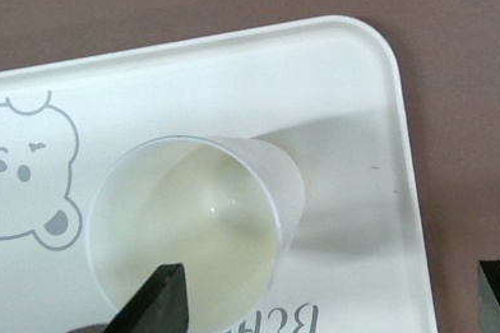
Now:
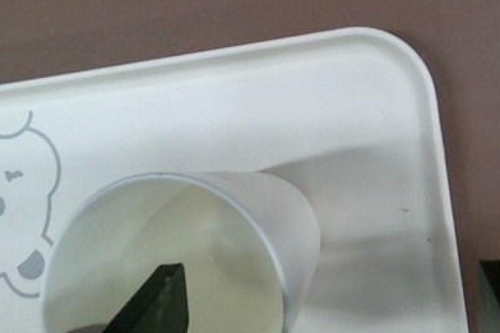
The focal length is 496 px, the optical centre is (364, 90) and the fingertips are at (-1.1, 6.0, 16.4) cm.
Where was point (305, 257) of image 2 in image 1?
[292, 208]
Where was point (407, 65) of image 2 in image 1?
[375, 47]
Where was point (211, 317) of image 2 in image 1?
[215, 256]
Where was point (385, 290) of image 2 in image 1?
[359, 233]
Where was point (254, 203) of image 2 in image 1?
[252, 159]
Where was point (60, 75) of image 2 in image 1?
[74, 59]
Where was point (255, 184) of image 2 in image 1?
[251, 146]
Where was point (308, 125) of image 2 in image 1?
[292, 98]
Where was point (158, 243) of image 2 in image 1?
[170, 198]
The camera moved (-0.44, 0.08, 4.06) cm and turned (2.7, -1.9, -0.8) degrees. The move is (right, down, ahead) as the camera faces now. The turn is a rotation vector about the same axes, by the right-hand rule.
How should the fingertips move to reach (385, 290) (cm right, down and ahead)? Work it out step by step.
Match in image 1: (359, 233)
Lens distortion: small
Without the rotation = (359, 233) rotated by (-2.7, 1.9, 0.8) degrees = (373, 259)
Disparity in y = 259 − 290 = -31 px
Pixels from centre = 259 − 90 = 169 px
Depth = (focal length × move down − pixels from centre × move ahead) ÷ disparity = (496 × 0.08 − 169 × 4.06) ÷ (-31) = (39.68 − 686.14) ÷ (-31) = -646.46 ÷ (-31) = 20.9 cm
Right of the camera = (x − centre x) × depth ÷ focal length = (385 − 364) × 20.9 ÷ 496 = 0.9 cm
Down from the camera = (y − centre y) × depth ÷ focal length = (290 − 90) × 20.9 ÷ 496 = 8.4 cm
From the fingertips = (right, down, depth) − fingertips = (0.9, 8.4, 20.9) − (-1.1, 6.0, 16.4) = (2.0, 2.4, 4.5) cm
If I closed now, would that point be between the fingertips? no
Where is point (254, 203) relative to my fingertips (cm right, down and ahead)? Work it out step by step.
Match in image 1: (252, 159)
Lens distortion: small
Without the rotation = (252, 159) rotated by (-2.7, 1.9, 0.8) degrees = (267, 181)
Disparity in y = 181 − 203 = -22 px
Pixels from centre = 181 − 90 = 91 px
Depth = (focal length × move down − pixels from centre × move ahead) ÷ disparity = (496 × 0.08 − 91 × 4.06) ÷ (-22) = (39.68 − 369.46) ÷ (-22) = -329.78 ÷ (-22) = 15.0 cm
Right of the camera = (x − centre x) × depth ÷ focal length = (254 − 364) × 15.0 ÷ 496 = -3.3 cm
Down from the camera = (y − centre y) × depth ÷ focal length = (203 − 90) × 15.0 ÷ 496 = 3.4 cm
From the fingertips = (right, down, depth) − fingertips = (-3.3, 3.4, 15.0) − (-1.1, 6.0, 16.4) = (-2.2, -2.6, -1.4) cm
If I closed now, would that point be between the fingertips? no
